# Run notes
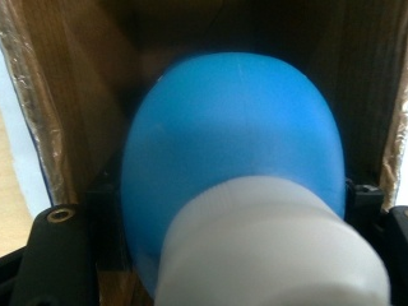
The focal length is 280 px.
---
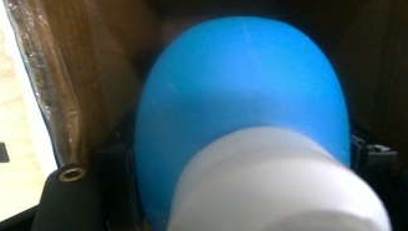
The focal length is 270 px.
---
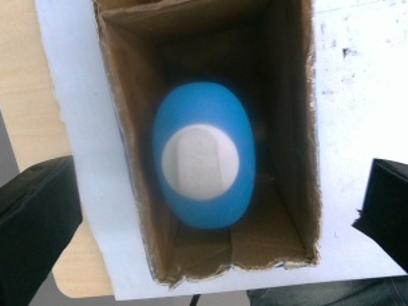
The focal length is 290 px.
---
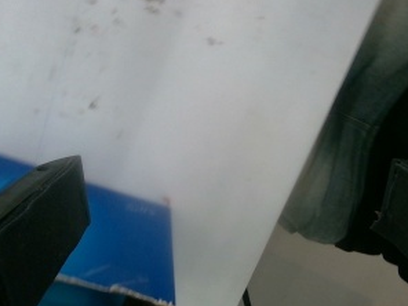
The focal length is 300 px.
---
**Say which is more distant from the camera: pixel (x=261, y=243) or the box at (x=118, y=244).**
pixel (x=261, y=243)

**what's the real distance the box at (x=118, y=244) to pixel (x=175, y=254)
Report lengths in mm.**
148

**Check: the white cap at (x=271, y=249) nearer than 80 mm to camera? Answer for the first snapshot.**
yes

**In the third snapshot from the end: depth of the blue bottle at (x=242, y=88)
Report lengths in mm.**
73

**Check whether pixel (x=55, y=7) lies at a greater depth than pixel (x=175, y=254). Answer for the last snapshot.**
no

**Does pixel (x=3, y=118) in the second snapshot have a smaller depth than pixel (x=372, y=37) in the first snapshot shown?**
no

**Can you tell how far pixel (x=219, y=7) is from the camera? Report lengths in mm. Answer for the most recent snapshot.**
316

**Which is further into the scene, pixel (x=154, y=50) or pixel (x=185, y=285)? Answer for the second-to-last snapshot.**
pixel (x=185, y=285)

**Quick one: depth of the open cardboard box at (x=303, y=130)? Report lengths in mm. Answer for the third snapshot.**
155

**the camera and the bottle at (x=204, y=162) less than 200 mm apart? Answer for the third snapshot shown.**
yes

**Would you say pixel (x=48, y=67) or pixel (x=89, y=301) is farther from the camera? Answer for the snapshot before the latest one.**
pixel (x=89, y=301)

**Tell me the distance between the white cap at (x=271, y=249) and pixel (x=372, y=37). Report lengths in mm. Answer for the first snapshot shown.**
68

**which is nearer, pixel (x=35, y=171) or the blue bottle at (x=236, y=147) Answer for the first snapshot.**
blue bottle at (x=236, y=147)

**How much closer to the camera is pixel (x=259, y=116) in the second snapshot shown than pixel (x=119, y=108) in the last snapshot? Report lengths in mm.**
252

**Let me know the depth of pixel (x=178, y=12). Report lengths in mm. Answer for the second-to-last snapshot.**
153

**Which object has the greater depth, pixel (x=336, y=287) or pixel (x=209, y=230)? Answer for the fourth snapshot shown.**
pixel (x=336, y=287)

